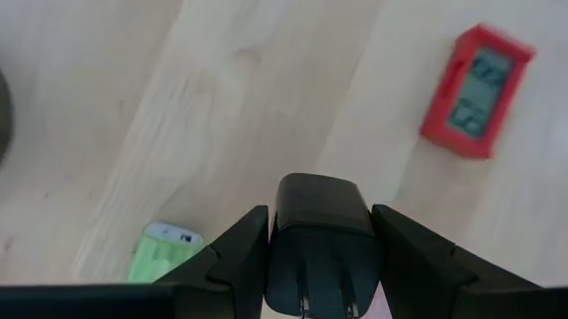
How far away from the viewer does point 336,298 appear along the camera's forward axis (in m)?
0.089

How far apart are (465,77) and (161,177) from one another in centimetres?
16.0

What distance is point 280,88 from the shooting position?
16.3 cm

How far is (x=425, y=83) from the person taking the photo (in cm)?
17.0

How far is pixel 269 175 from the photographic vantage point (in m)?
0.164

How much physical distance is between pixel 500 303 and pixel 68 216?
175mm

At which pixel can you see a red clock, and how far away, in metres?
[477,89], 0.160 metres

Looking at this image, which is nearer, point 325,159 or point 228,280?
point 228,280

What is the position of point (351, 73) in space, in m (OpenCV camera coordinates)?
(0.035, -0.045, 0.166)

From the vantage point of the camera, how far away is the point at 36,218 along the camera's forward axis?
15.4cm

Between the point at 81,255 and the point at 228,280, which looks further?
the point at 81,255

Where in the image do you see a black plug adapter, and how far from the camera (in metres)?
(318,239), 0.086 metres

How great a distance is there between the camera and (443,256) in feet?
0.227

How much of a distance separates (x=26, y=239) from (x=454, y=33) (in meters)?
0.240

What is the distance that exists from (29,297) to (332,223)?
66 mm

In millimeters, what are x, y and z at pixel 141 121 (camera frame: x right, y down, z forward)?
(-69, -18, 158)

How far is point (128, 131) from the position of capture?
157mm

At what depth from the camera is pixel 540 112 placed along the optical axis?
17.7 centimetres

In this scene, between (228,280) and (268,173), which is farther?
(268,173)
